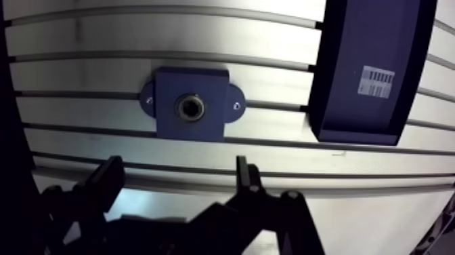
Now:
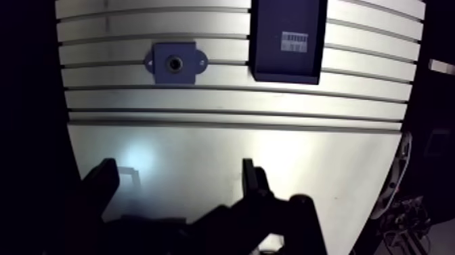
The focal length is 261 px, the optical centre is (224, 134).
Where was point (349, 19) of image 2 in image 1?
[441, 54]
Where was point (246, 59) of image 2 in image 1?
[305, 103]
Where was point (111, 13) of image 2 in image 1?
[84, 13]
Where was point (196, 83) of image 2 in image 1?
[224, 136]
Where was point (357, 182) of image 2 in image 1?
[398, 240]
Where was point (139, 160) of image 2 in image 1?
hidden
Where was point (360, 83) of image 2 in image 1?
[433, 137]
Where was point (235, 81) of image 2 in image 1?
[284, 134]
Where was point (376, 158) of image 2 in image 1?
[424, 216]
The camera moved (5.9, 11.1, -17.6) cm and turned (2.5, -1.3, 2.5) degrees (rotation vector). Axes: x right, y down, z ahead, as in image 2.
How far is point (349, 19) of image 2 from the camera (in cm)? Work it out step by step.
In image 1: (441, 54)
Lens distortion: too large to triangulate
Depth ≈ 42.9 cm
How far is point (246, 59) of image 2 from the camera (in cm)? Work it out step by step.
In image 1: (305, 103)
Lens distortion: small
Corrected for the turn = (305, 103) rotated by (-2.5, 1.3, -2.5) degrees = (310, 111)
Disparity in x = 310 - 246 = 64 px
Pixels from centre = 310 - 224 = 86 px
Depth = (focal length · move right - pixels from centre · move ahead) / disparity = (261 · 5.9 - 86 · (-17.6)) / 64 = (1539.9 - (-1513.6)) / 64 = 3053.5 / 64 = 47.7 cm
